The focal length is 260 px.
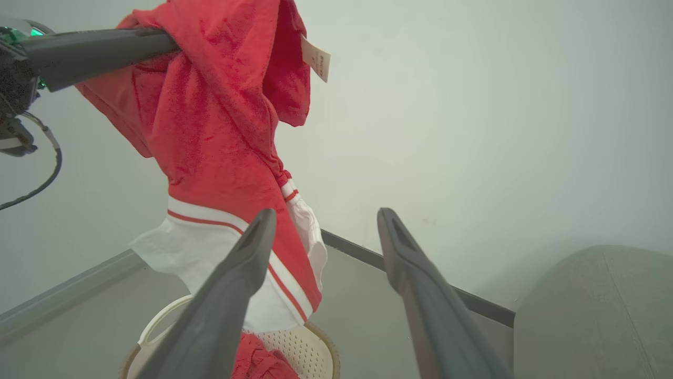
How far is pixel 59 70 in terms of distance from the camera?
12.4 centimetres

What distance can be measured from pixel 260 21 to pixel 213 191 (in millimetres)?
110

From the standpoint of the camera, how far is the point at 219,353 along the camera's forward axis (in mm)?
61

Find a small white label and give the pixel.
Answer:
[317, 57]

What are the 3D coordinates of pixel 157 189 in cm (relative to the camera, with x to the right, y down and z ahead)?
(-47.7, -5.2, 67.1)

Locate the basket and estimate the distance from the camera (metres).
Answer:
(302, 350), 0.453 metres

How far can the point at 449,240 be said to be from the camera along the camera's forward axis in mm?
607

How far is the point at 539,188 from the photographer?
46.7cm

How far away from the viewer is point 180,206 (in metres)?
0.175

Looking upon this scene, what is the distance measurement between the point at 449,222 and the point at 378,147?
241mm

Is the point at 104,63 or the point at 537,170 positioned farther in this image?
the point at 537,170

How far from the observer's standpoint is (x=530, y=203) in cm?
48.4

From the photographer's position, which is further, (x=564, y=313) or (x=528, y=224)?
(x=528, y=224)

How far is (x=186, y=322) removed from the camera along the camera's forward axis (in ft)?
0.204

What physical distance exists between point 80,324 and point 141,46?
74.9 centimetres

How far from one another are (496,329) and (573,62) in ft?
1.845

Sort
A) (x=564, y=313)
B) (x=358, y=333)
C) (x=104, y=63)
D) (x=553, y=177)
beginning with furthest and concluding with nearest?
(x=358, y=333), (x=553, y=177), (x=564, y=313), (x=104, y=63)

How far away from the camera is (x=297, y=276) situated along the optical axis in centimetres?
21.4

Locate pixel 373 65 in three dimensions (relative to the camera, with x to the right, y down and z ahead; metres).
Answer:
(0.076, -0.304, 0.539)
